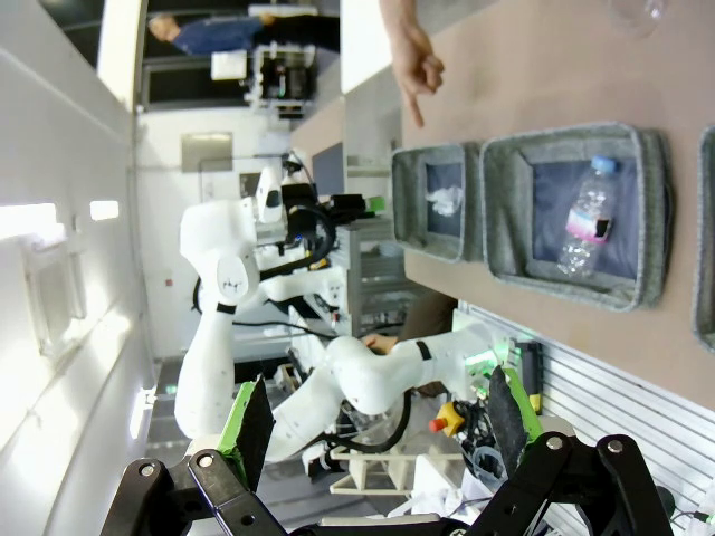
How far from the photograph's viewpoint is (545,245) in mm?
600

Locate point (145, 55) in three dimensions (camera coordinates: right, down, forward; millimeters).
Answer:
(-3193, -3402, 4991)

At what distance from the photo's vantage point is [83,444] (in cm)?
242.2

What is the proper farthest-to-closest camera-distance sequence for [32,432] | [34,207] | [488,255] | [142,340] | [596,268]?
1. [142,340]
2. [34,207]
3. [32,432]
4. [488,255]
5. [596,268]

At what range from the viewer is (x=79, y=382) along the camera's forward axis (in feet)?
8.62

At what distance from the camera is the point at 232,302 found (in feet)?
2.19

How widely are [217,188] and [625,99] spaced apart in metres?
6.13

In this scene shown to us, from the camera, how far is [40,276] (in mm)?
2203

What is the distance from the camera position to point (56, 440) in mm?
1975

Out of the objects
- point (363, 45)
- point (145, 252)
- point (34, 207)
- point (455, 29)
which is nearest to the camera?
point (455, 29)

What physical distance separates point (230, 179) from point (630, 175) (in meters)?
6.15

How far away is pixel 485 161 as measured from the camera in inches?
23.61

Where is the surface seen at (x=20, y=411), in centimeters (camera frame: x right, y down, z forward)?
(-186.5, 73.4, 163.6)

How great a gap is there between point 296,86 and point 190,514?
17.607ft

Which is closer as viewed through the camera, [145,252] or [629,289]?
[629,289]

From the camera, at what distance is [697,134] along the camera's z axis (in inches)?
12.98

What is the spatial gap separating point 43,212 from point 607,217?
3.18 meters

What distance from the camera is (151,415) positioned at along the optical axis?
4301mm

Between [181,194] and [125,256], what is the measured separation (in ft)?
4.81

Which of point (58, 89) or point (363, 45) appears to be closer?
point (363, 45)

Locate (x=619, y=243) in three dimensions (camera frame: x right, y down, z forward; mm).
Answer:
(349, -47, 466)

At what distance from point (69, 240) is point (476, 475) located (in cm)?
334.5

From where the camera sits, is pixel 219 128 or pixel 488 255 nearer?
pixel 488 255
